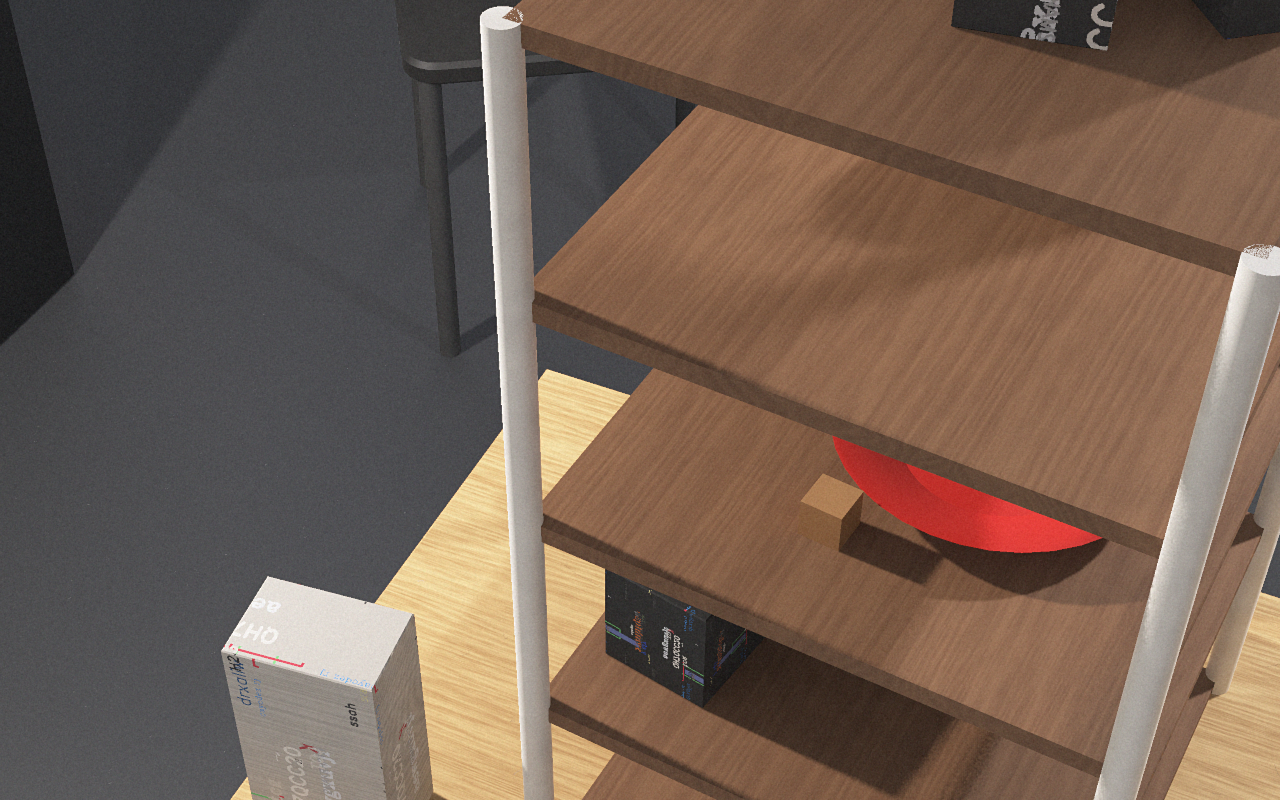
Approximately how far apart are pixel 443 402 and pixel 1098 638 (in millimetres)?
1695

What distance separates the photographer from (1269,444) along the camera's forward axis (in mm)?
1042

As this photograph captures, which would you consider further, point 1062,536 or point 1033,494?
point 1062,536

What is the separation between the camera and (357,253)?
2.794m

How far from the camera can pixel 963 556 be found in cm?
98.2

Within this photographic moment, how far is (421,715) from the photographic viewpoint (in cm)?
118.5

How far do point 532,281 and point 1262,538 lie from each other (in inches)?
21.59

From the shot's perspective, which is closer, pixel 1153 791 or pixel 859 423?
pixel 859 423

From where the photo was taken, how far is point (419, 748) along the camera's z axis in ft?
3.924

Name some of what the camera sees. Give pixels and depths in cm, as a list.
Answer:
- box (328, 697): 110.5 cm

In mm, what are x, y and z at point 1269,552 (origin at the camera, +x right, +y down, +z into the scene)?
(386, 93, 1213)

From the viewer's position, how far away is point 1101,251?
92.6 cm

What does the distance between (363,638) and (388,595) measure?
0.821 ft

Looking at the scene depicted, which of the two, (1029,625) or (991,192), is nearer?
(991,192)

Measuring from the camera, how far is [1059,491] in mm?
810

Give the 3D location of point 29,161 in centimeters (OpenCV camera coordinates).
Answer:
(-79.7, -31.1, 258.6)

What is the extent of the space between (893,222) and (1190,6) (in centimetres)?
18.5

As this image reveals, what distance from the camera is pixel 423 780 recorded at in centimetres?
121.8
